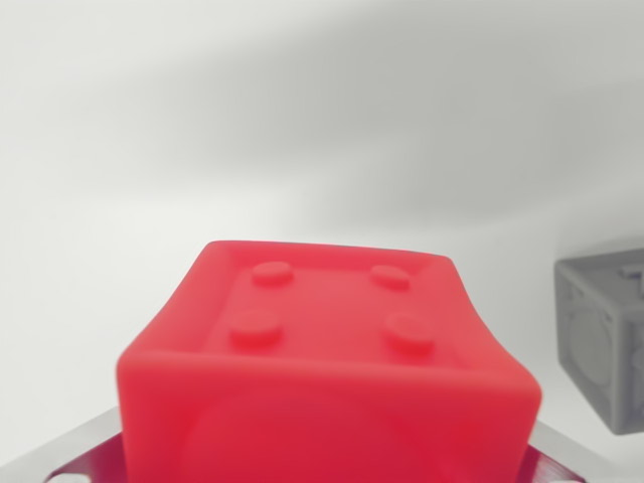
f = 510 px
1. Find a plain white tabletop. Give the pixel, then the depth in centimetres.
[202, 152], 22.1 cm
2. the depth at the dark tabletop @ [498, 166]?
The camera can't see the dark tabletop from here.
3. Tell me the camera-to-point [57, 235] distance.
Maybe 23.3 cm.
